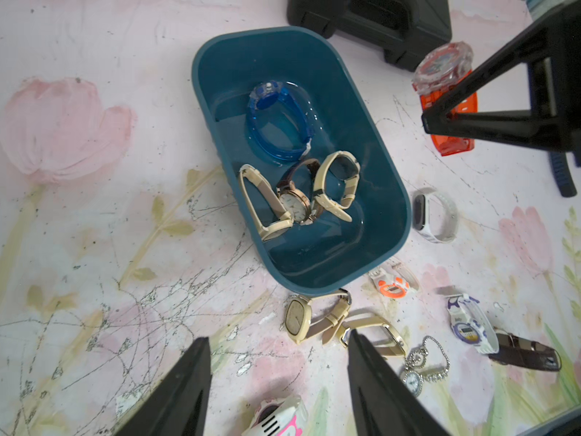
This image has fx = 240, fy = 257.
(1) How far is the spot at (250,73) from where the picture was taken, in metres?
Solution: About 0.279 m.
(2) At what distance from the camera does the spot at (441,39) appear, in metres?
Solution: About 0.339 m.
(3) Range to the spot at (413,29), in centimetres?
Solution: About 32.9 cm.
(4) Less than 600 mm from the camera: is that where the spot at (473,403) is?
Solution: Yes.
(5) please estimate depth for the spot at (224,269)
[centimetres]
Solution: About 24.6 cm.
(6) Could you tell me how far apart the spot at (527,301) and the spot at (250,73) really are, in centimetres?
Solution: About 47.9 cm.
